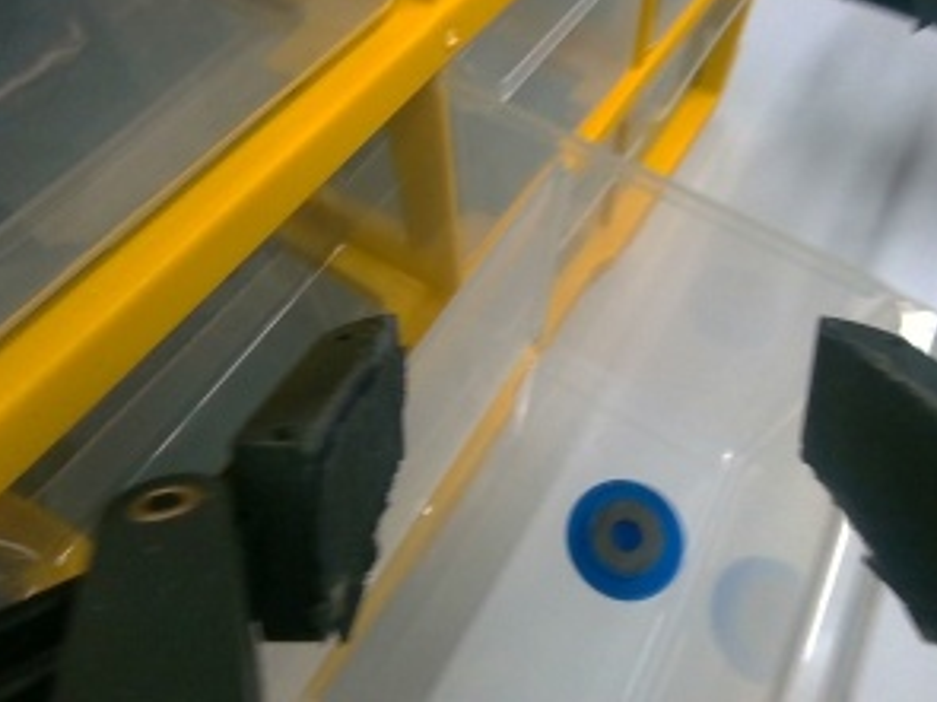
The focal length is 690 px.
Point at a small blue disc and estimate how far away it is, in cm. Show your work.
Location: (624, 535)
Opposite edges: (624, 481), (624, 598)
Size in the image = 598 - 481 = 117 px
True size ≈ 2.7 cm
Distance from the camera = focal length × true size / size in the image = 690 × 2.7 / 117 = 15.9 cm
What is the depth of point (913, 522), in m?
0.076
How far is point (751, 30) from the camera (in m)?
0.472
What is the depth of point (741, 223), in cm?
12.7
